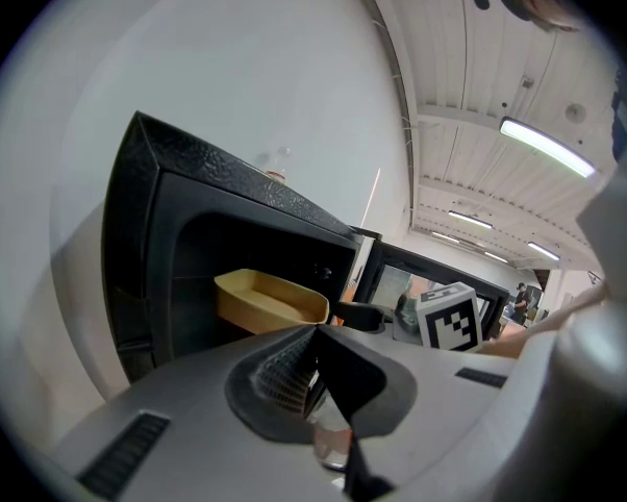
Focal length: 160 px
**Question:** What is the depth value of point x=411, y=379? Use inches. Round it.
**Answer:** 2 inches

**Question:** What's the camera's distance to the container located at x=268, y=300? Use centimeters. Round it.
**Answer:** 26 centimeters

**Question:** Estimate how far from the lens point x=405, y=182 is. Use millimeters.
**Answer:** 2608 millimeters

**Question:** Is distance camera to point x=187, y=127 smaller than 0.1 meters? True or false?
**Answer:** false

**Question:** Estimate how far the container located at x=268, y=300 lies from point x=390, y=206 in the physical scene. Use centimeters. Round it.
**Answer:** 223 centimeters

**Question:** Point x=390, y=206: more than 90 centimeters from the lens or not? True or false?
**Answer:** true

